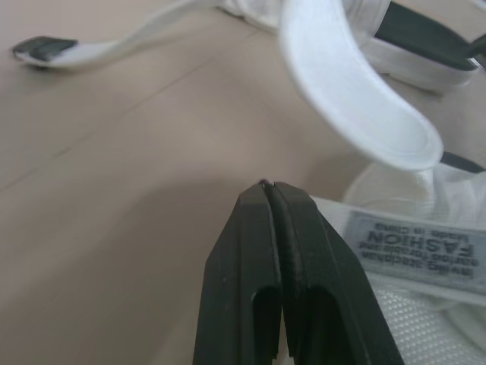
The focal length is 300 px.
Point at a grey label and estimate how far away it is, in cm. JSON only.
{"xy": [437, 255], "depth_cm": 7.6}
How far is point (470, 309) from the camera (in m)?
0.084
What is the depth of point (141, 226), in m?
0.099
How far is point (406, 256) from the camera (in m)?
0.077
